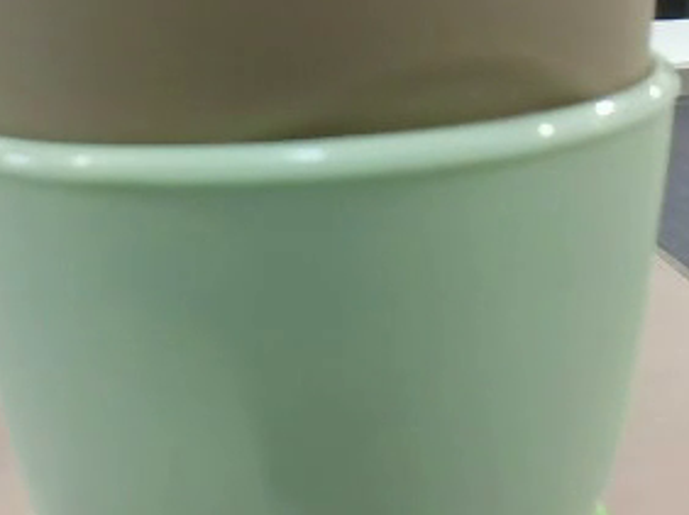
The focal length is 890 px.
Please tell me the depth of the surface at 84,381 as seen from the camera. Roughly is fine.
Around 7 centimeters.
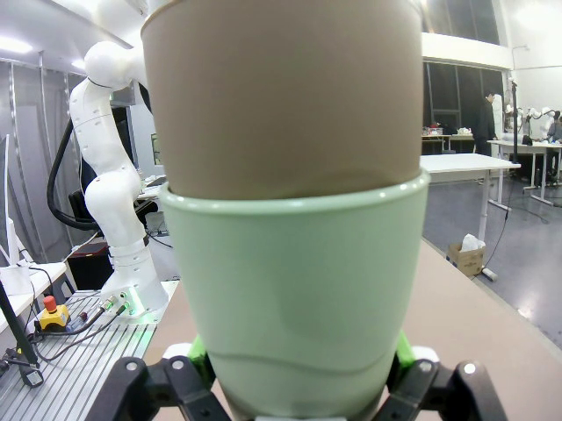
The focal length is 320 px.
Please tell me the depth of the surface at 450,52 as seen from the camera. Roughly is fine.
Around 541 centimeters.
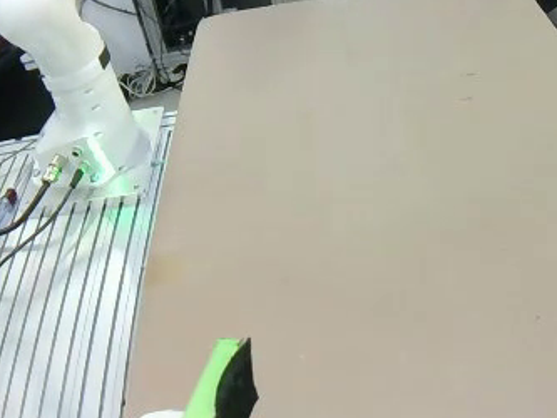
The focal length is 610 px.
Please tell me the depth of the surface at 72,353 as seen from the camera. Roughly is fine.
Around 77 centimeters.
